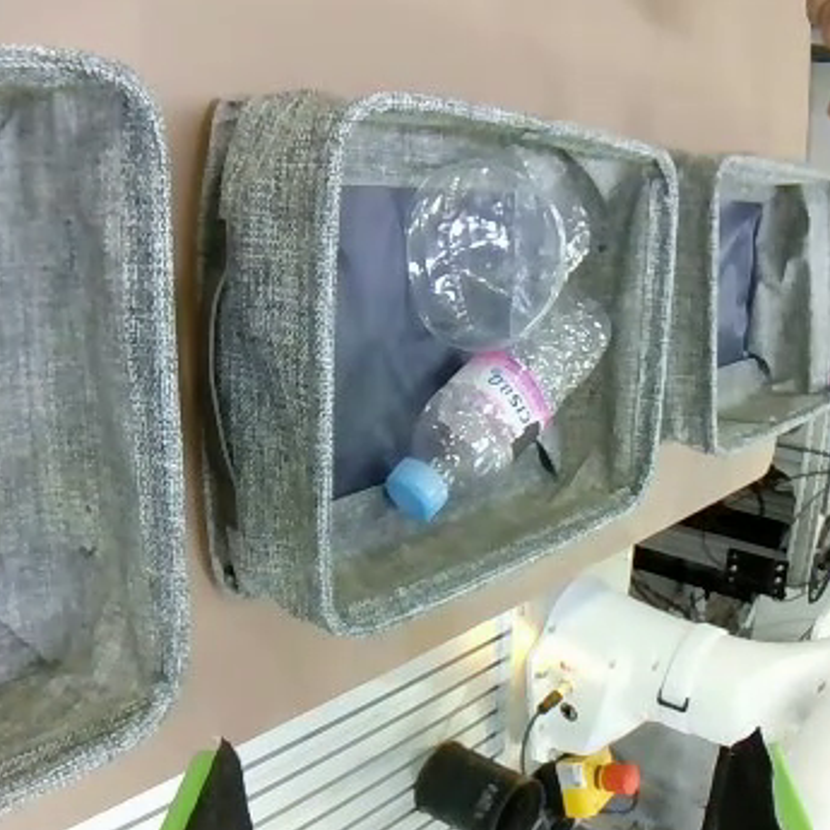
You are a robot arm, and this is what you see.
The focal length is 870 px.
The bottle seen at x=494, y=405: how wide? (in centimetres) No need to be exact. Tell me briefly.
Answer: The bottle seen at x=494, y=405 has a width of 5 cm.
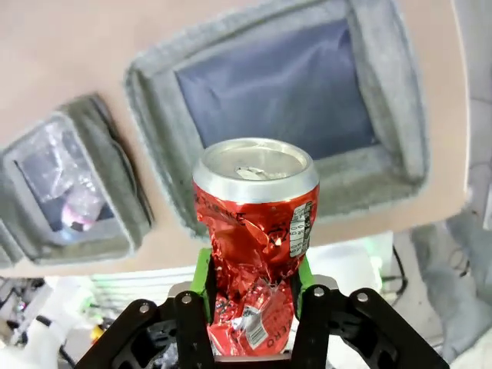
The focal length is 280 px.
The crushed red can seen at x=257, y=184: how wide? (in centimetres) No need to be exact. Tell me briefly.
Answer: The crushed red can seen at x=257, y=184 has a width of 5 cm.
